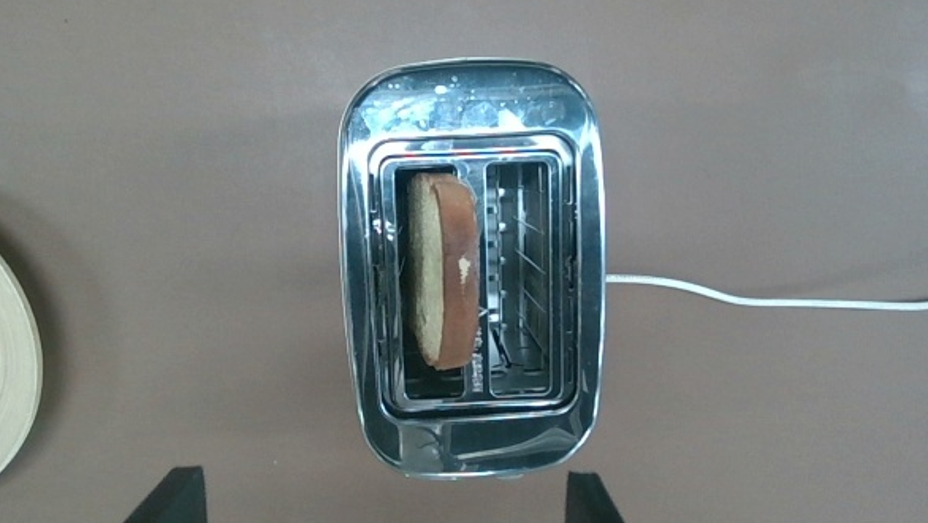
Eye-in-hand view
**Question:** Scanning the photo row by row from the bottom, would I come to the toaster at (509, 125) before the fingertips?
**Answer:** No

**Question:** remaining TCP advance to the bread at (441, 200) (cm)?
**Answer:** 15.3

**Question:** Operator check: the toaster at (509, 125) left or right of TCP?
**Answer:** right

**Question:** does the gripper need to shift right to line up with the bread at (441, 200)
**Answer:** Yes

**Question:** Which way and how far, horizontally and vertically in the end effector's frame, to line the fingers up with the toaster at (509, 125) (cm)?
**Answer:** right: 5.5, up: 11.4

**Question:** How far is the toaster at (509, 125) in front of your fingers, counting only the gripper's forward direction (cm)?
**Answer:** 19.1

